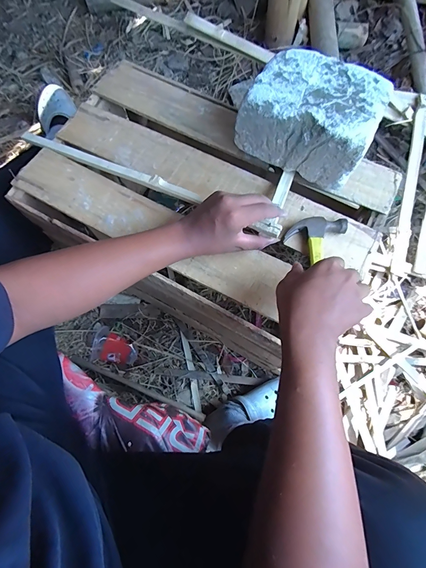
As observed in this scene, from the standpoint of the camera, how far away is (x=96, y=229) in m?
0.500

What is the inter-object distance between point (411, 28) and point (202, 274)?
37.82 inches

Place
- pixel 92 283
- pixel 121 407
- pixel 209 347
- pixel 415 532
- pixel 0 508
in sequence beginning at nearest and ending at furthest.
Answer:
pixel 0 508, pixel 415 532, pixel 92 283, pixel 121 407, pixel 209 347

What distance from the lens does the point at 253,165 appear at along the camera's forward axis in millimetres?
535

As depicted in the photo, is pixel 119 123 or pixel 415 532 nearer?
pixel 415 532

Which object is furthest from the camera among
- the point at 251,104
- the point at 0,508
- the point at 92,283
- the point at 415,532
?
the point at 251,104

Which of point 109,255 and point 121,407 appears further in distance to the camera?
point 121,407

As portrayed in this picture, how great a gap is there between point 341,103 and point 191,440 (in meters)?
0.596

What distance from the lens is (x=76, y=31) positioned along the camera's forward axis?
3.358 feet

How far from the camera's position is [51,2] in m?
1.056

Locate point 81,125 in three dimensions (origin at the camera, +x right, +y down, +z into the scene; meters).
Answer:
(-0.240, -0.291, 0.559)

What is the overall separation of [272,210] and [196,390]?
52.5 centimetres

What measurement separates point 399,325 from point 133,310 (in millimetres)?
679

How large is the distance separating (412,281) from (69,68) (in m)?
1.201

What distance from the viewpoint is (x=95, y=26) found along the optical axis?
1.034 metres

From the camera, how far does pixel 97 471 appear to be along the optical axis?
40.1cm

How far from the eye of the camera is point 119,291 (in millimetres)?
418

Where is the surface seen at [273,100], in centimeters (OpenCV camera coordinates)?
(8.5, -26.1, 43.4)

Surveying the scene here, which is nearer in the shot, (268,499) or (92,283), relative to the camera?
(268,499)

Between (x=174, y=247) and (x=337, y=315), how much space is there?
0.225 m

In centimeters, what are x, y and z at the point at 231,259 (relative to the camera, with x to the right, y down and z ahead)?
(2.9, -3.9, 48.2)

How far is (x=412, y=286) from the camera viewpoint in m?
0.798

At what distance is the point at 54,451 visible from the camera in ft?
1.078
